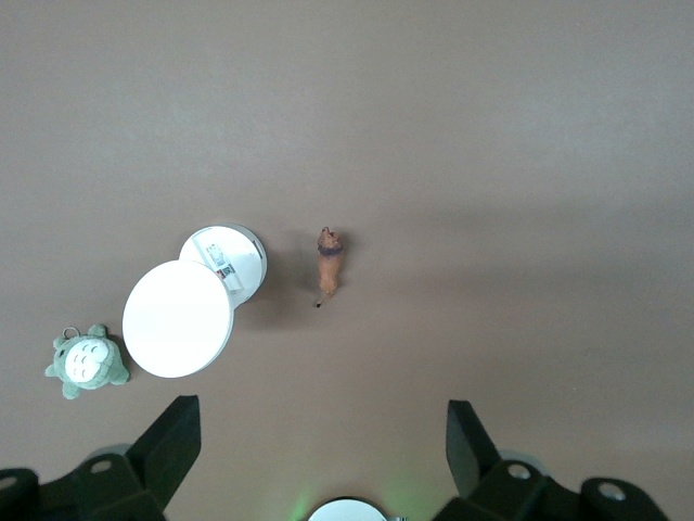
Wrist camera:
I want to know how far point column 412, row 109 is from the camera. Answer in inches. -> around 22.6 inches
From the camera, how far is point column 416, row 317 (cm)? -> around 64.2 centimetres
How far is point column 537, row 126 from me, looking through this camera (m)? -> around 0.580 metres
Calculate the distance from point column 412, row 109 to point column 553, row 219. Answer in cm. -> around 25.9 centimetres
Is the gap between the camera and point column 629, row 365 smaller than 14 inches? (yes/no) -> no
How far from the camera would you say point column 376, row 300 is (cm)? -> around 63.6 centimetres
